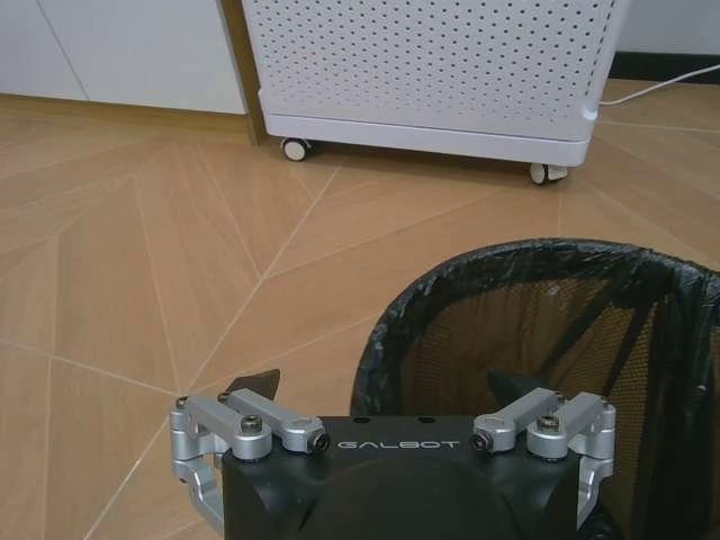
Input: Depth-wise, which is further back, the surface at <232, 86> or the surface at <61, 335>?
Output: The surface at <232, 86>
